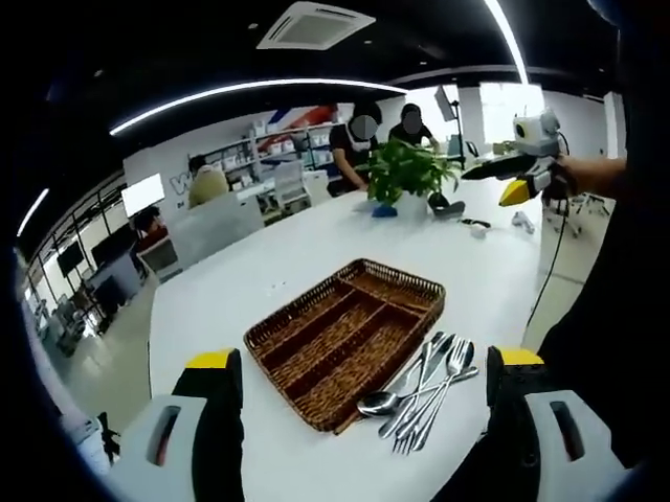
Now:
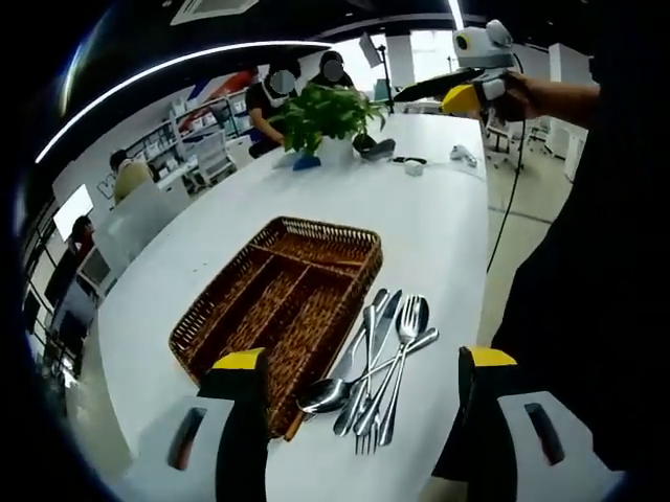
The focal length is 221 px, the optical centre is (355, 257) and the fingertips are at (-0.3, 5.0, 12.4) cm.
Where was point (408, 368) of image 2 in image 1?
[449, 393]
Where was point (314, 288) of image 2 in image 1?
[385, 321]
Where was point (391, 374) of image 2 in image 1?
[435, 396]
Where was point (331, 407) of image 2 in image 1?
[384, 412]
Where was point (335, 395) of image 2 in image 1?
[388, 405]
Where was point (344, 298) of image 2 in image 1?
[411, 333]
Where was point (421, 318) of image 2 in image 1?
[467, 357]
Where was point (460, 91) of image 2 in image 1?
[515, 188]
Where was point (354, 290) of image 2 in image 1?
[419, 328]
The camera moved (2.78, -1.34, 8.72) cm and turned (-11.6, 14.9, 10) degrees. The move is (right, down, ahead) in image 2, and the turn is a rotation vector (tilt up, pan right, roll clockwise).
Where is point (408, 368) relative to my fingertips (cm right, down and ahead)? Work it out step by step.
Same point in image 1: (449, 393)
Lens distortion: too large to triangulate
Depth ≈ 24.9 cm
Right of the camera ≈ 6.6 cm
Down from the camera ≈ 14.0 cm
From the fingertips = (right, down, depth) - fingertips = (6.6, 14.0, 24.9) - (-0.3, 5.0, 12.4) = (6.9, 9.0, 12.5) cm
Between the fingers? no
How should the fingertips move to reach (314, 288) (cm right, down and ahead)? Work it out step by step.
Same point in image 1: (385, 321)
Lens distortion: too large to triangulate
Depth ≈ 35.7 cm
Right of the camera ≈ -6.8 cm
Down from the camera ≈ 5.0 cm
From the fingertips = (right, down, depth) - fingertips = (-6.8, 5.0, 35.7) - (-0.3, 5.0, 12.4) = (-6.5, 0.0, 23.3) cm
Between the fingers? no
